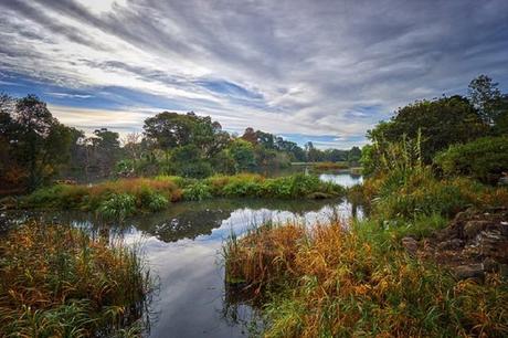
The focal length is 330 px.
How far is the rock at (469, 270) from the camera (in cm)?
357.4
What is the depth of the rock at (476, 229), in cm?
465.2
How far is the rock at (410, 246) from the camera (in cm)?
471.9
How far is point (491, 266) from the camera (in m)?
3.619
